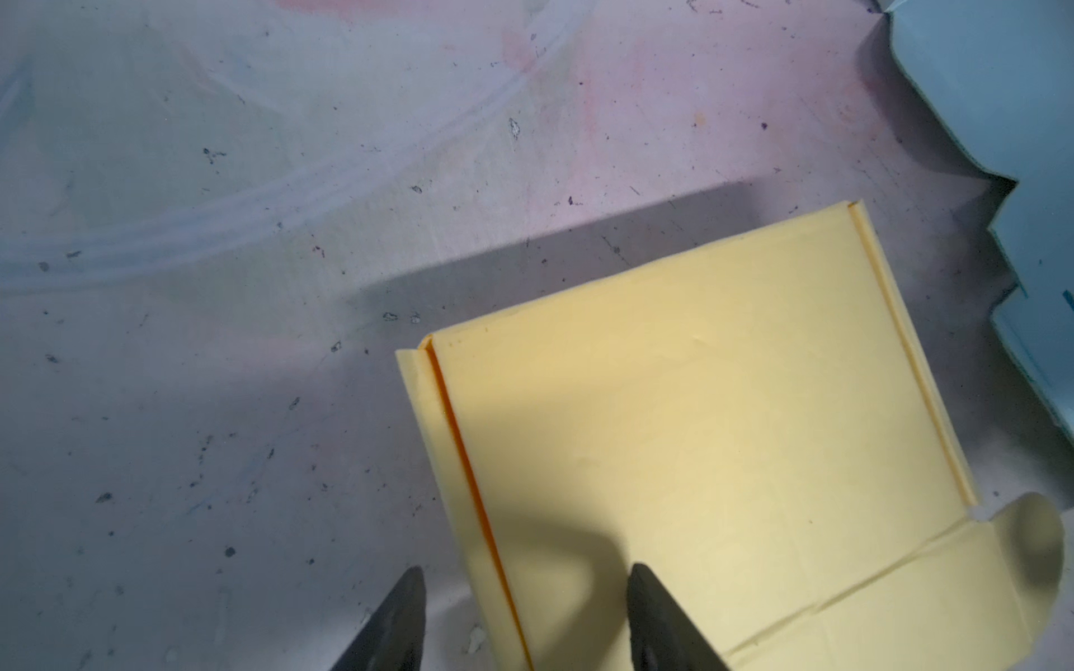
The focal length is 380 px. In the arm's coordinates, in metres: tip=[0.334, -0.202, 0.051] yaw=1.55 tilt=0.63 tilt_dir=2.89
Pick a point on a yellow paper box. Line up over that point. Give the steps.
Yellow paper box: pixel (695, 417)
Going straight down, the gripper lands at: (519, 585)
Offset right in the image ≈ 0.050 m
Offset up in the image ≈ 0.038 m
Image right, in the arm's axes = (cos(yaw), sin(yaw)) = (cos(1.55), sin(1.55)) = (0.021, 1.000)
Image up, in the arm's axes = (-sin(yaw), cos(yaw)) = (-1.000, 0.021)
Move = offset right × image right + offset up × image up = 0.050 × (0.021, 1.000) + 0.038 × (-1.000, 0.021) = (-0.037, 0.051) m
New position = tip + move = (0.334, -0.202) + (-0.037, 0.051) = (0.297, -0.151) m
Length of the move = √((-0.037)² + 0.051²) = 0.063 m
Already lined up (within 0.02 m)? 0.063 ≥ 0.02, so no
